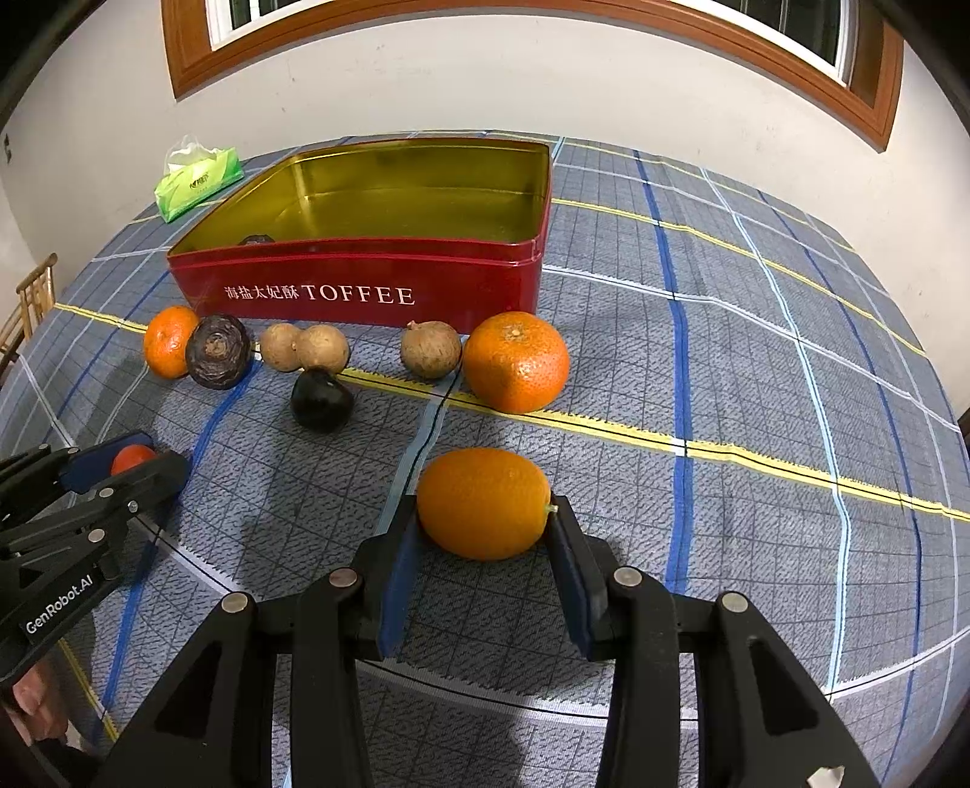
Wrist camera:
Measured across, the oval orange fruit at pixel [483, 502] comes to 39 millimeters.
